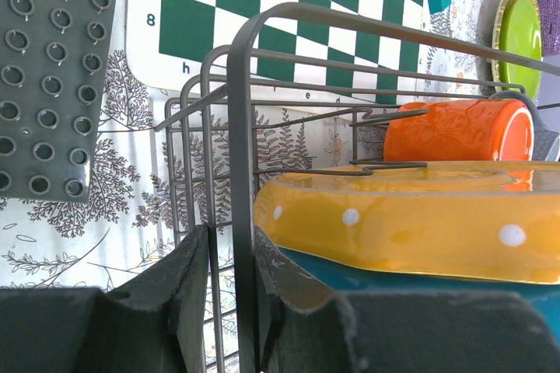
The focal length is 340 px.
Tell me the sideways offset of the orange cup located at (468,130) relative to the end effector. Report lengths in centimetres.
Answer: Should be 18.0 centimetres to the right.
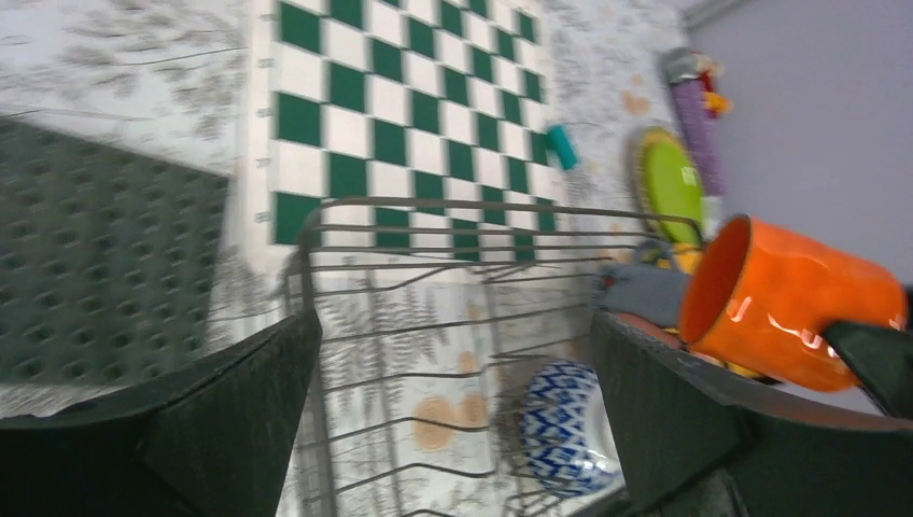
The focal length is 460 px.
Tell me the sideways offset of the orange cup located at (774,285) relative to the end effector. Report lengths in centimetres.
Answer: Should be 17.0 centimetres to the right.
